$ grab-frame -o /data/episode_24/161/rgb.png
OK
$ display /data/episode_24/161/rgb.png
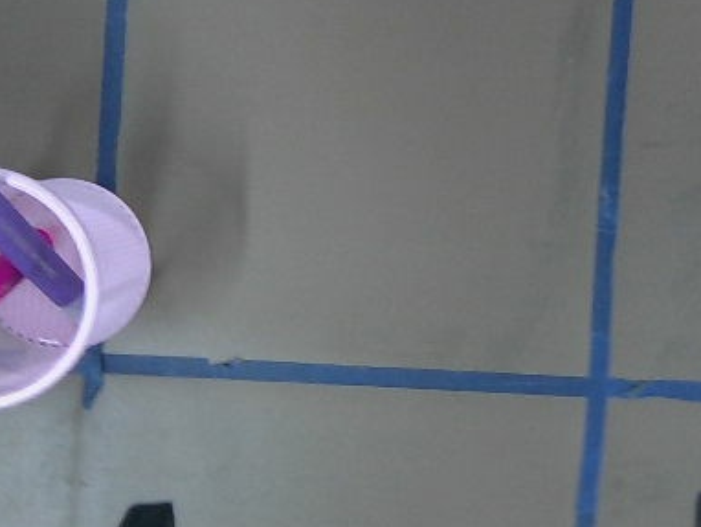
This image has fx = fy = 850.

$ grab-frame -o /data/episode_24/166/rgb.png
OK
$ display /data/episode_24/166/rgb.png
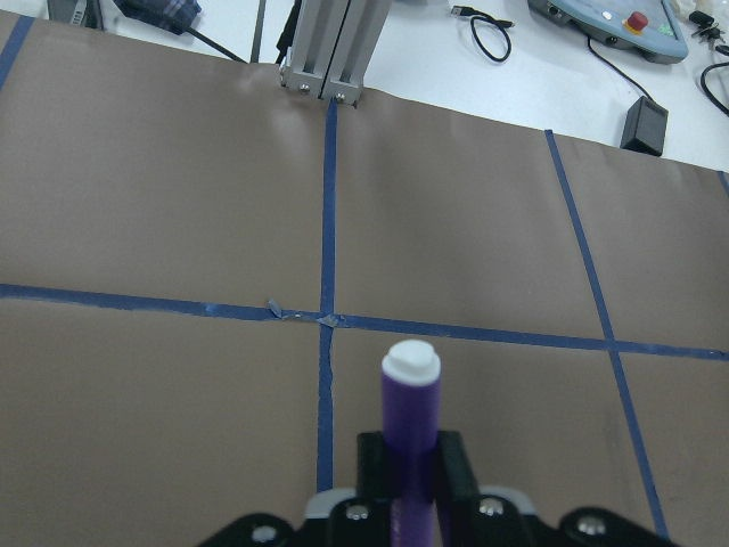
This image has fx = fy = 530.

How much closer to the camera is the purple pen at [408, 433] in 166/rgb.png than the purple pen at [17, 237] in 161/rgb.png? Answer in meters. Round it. 0.18 m
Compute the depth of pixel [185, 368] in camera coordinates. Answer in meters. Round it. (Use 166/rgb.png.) 0.32 m
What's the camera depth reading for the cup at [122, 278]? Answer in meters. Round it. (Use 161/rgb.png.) 0.36 m
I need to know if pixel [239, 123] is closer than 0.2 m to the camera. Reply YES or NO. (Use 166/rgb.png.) NO
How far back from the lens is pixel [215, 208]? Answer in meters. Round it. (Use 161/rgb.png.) 0.41 m
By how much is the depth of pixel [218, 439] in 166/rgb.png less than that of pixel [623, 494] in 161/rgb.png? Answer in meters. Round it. 0.12 m
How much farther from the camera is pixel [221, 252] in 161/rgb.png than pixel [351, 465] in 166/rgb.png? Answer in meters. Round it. 0.09 m
